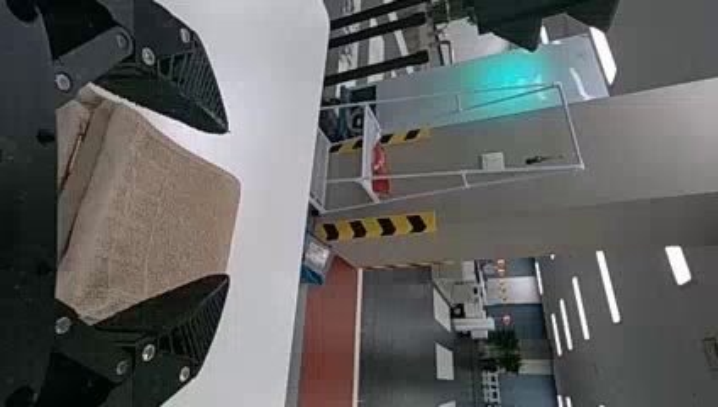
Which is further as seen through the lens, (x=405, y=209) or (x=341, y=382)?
(x=341, y=382)

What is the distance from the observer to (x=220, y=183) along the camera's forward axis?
38.6 cm

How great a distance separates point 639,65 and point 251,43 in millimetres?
4590

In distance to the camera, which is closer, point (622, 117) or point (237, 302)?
point (237, 302)

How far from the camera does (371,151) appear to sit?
2209mm

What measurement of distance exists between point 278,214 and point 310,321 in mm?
1955

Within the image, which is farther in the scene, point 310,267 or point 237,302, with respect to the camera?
point 310,267

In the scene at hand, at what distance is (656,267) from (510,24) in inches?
135.11

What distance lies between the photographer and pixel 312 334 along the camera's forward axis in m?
2.369

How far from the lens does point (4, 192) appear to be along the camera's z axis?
0.318ft

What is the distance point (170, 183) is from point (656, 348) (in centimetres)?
534.0

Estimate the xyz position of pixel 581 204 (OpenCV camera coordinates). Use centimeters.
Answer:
(113.5, 1.2, 191.0)

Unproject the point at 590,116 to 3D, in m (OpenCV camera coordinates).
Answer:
(1.301, -0.494, 2.104)

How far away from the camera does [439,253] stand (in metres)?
2.623

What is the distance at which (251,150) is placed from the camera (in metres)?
0.520

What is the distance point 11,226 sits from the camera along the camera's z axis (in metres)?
0.098

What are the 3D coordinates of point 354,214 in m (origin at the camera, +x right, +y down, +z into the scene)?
(-0.062, 0.080, 2.354)

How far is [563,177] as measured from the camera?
6.576ft

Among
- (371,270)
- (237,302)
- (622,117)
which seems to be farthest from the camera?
(371,270)

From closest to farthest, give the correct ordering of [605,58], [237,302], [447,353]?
[237,302] < [605,58] < [447,353]

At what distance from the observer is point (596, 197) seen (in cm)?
189.6

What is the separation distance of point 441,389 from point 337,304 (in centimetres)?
428.0

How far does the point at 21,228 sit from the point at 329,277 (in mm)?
2667
